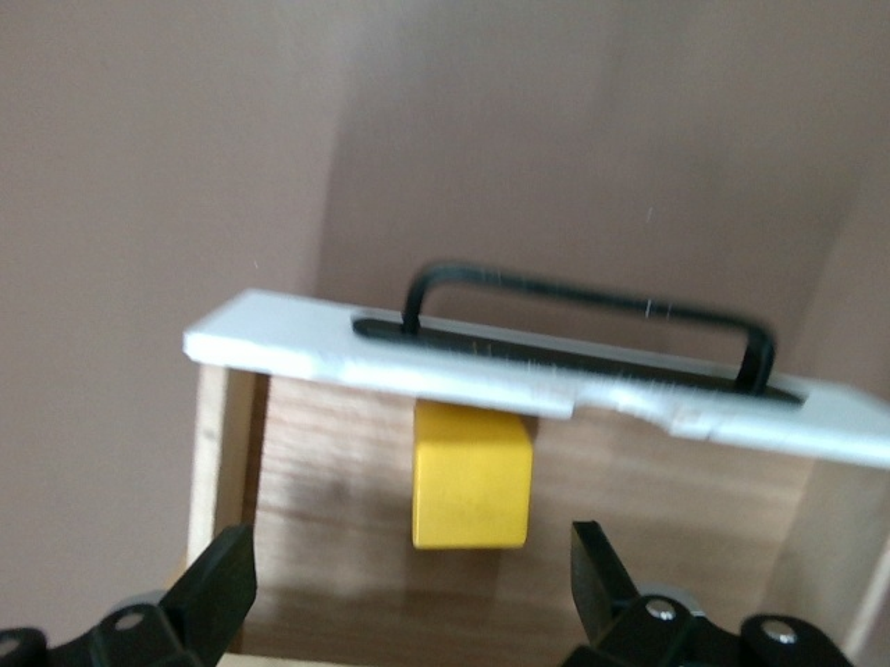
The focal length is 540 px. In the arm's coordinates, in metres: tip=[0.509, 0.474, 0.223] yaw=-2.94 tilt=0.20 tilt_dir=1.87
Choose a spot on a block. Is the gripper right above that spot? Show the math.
Block: pixel (473, 474)
Where the gripper would land: (417, 430)
Offset right in the image: about 0.023 m
Offset up in the image: about -0.018 m
Image right, in the arm's axes = (cos(yaw), sin(yaw)) = (cos(-2.94), sin(-2.94)) = (-0.980, -0.200)
Image up, in the arm's axes = (-sin(yaw), cos(yaw)) = (0.200, -0.980)
Move = offset right * image right + offset up * image up = 0.023 * (-0.980, -0.200) + (-0.018) * (0.200, -0.980) = (-0.026, 0.013) m
Goal = tip + move = (0.509, 0.474) + (-0.026, 0.013) = (0.483, 0.487) m
Length of the move = sqrt((-0.026)^2 + 0.013^2) = 0.029 m
Lined up (within 0.02 m)? 0.029 >= 0.02, so no
